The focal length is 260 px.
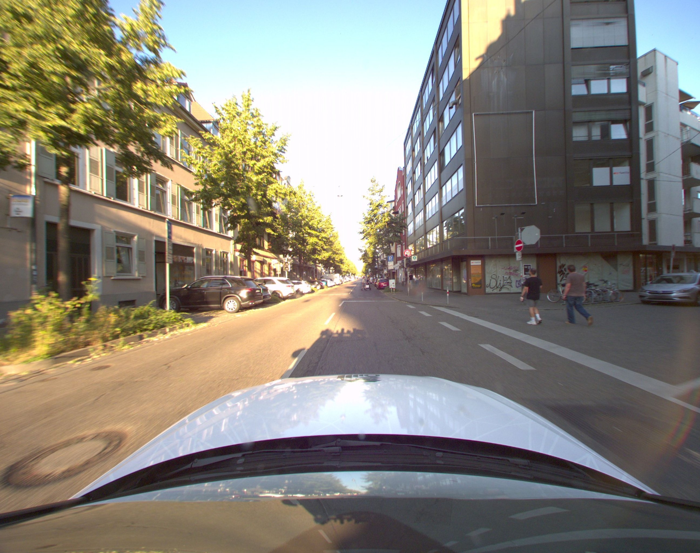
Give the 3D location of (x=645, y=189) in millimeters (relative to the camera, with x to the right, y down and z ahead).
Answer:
(22723, -6542, 20459)

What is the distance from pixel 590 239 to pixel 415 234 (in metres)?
19.8

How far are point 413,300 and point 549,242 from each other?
10.1 m

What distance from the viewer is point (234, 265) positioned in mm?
25686

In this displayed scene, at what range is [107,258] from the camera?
42.2 feet

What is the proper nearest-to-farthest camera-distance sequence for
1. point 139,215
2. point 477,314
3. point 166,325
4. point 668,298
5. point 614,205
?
point 166,325
point 477,314
point 668,298
point 139,215
point 614,205

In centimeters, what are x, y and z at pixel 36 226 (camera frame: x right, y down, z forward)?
(-1214, -182, 999)

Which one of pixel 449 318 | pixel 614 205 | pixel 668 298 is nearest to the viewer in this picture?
pixel 449 318

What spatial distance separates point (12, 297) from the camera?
936cm

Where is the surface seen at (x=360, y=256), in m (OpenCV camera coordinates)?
(1.21, -3.62, 52.57)

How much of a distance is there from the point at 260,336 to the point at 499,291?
54.6 feet

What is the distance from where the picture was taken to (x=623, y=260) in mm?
17717

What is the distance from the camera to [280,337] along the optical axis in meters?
6.73

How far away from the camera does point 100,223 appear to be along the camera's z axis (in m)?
12.6

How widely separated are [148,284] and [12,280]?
599cm

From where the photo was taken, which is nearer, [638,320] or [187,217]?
[638,320]

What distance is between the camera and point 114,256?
13.2 metres

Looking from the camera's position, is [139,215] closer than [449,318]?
No

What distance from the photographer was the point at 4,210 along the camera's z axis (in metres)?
9.20

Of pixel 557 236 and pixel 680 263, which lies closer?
pixel 557 236

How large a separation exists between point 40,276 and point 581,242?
28469 millimetres

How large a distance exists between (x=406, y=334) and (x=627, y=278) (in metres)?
20.3

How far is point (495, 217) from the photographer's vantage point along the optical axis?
58.6 feet
